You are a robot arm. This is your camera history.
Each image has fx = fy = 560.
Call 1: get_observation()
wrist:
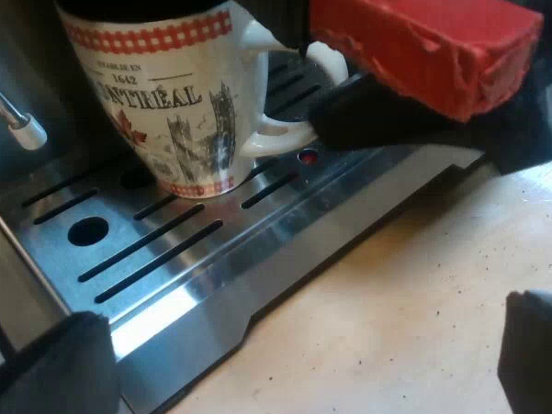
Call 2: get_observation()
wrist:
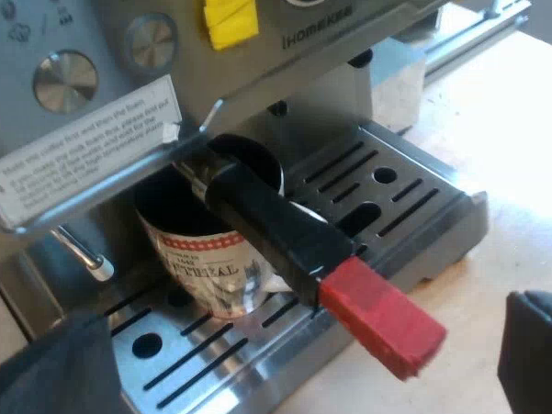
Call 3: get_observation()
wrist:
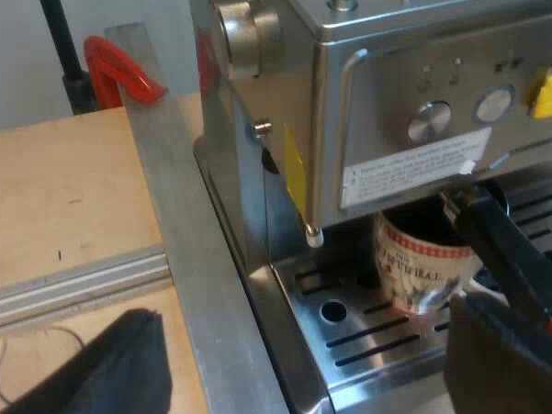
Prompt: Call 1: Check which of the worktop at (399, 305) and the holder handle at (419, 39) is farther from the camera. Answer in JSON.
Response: {"value": "worktop"}

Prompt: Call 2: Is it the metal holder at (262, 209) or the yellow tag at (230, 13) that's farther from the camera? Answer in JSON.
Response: {"value": "metal holder"}

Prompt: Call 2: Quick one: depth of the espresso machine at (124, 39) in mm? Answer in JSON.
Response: {"value_mm": 172}

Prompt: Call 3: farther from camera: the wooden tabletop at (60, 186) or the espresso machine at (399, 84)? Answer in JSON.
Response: {"value": "wooden tabletop"}

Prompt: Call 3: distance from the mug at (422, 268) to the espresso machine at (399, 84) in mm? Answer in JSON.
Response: {"value_mm": 173}

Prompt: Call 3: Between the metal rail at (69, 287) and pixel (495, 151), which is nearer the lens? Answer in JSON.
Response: {"value": "pixel (495, 151)"}

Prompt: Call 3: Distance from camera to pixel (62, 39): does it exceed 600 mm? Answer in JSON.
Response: {"value": true}

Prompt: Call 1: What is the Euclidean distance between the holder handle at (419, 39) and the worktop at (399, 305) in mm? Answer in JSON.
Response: {"value_mm": 202}

